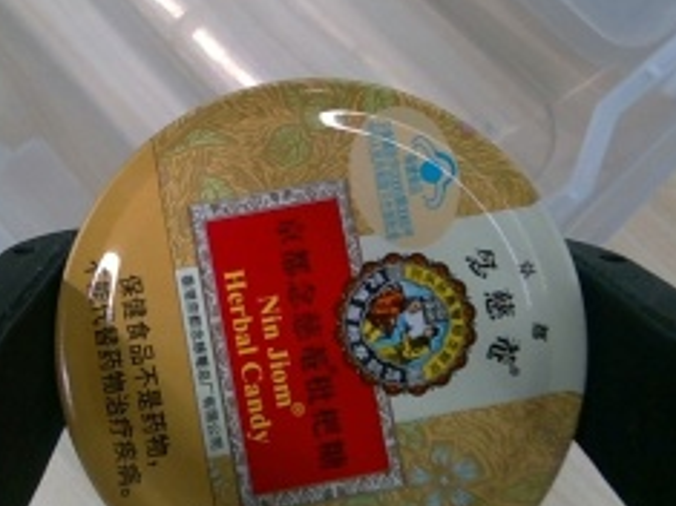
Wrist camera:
* **viewer distance to the tin seen at (320, 320):** 70 mm
* **nearer the camera, the spot at pixel (151, 18) or the spot at pixel (349, 383):** The spot at pixel (349, 383)
* **the spot at pixel (401, 314) depth (from camera):** 72 mm
* **the spot at pixel (21, 133) to the spot at pixel (133, 398) depth separation:** 152 mm
* **the spot at pixel (182, 355) depth estimate:** 68 mm
* **camera depth of the spot at pixel (312, 332):** 70 mm
